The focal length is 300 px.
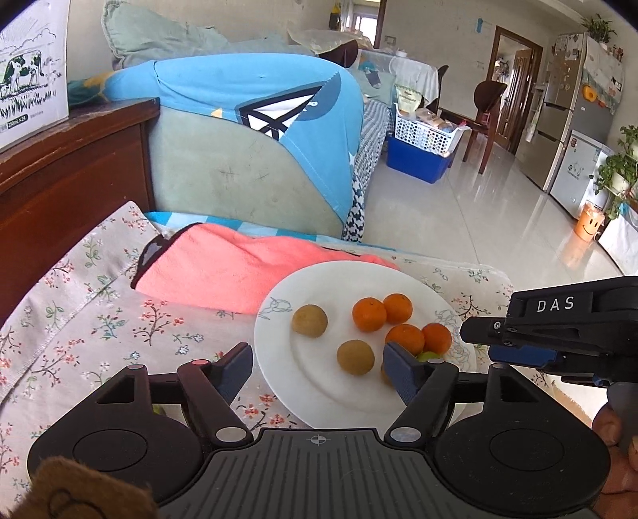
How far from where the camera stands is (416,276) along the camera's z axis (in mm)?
367

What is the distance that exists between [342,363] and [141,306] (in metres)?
0.208

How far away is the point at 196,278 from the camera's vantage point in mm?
280

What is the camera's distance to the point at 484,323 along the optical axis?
17.3 cm

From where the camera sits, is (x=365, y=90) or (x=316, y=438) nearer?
(x=316, y=438)

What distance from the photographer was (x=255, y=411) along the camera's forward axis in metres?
0.204

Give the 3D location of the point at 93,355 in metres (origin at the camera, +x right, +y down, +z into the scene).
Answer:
(-0.209, 0.072, 0.210)

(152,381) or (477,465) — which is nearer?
(477,465)

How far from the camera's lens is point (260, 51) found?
938mm

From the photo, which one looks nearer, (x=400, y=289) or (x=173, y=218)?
(x=400, y=289)

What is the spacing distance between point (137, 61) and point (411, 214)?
3.879 ft

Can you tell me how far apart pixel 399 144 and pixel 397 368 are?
5.762ft

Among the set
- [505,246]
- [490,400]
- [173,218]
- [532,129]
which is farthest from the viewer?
[532,129]

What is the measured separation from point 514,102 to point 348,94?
5039 mm

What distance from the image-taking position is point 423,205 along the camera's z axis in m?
1.378

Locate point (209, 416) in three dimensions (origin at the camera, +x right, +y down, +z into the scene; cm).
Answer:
(-2.8, 3.6, 6.7)

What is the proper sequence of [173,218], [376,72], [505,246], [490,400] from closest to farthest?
[490,400] → [173,218] → [505,246] → [376,72]

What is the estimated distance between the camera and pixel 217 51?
737mm

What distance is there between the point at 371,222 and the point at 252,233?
2.735 feet

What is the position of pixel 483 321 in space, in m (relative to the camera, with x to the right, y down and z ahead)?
(0.108, 0.030, 0.176)

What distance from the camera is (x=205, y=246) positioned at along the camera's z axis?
1.004ft

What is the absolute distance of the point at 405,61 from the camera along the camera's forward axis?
1.810 metres

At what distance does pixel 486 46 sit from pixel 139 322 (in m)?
5.122
